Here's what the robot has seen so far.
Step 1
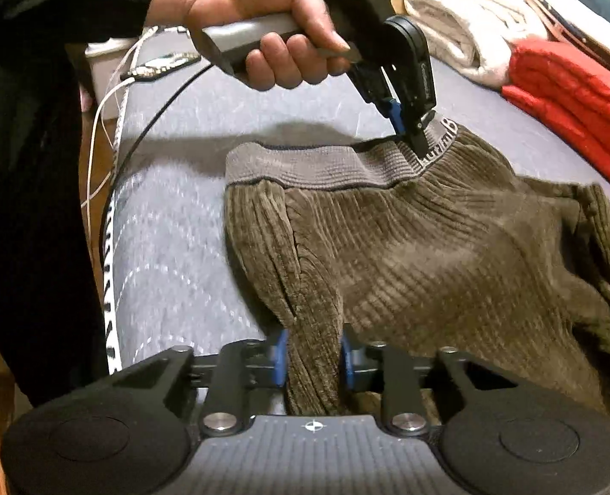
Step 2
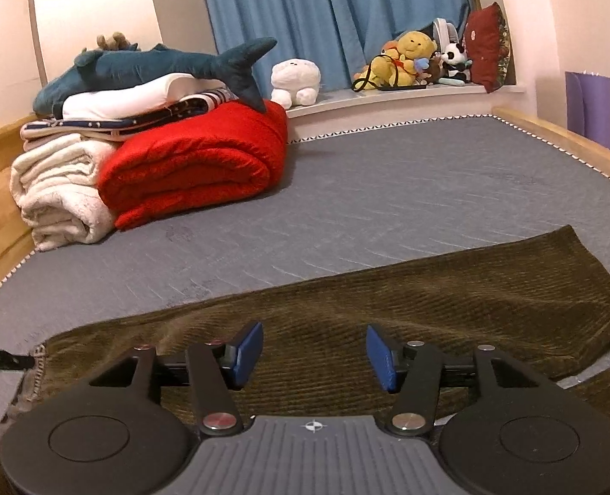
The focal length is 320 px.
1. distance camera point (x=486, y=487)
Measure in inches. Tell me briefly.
About 1.4 inches from the camera.
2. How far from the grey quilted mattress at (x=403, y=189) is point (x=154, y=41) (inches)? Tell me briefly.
About 49.1 inches, straight-line.
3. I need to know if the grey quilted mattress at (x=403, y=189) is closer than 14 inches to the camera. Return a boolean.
False
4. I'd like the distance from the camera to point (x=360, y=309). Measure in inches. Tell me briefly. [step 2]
15.2 inches.
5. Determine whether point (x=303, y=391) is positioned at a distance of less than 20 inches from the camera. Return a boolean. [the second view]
True
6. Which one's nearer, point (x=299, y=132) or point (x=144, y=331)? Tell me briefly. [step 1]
Point (x=144, y=331) is nearer.
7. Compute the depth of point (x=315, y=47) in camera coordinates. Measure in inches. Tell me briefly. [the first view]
The camera is 7.9 inches from point (x=315, y=47).
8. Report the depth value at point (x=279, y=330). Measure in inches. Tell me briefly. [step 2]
15.3 inches.
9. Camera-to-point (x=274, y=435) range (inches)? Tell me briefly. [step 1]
2.1 inches from the camera.
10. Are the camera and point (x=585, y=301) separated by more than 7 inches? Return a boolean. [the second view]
True
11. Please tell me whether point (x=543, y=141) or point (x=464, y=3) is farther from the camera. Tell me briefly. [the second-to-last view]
It's point (x=464, y=3).
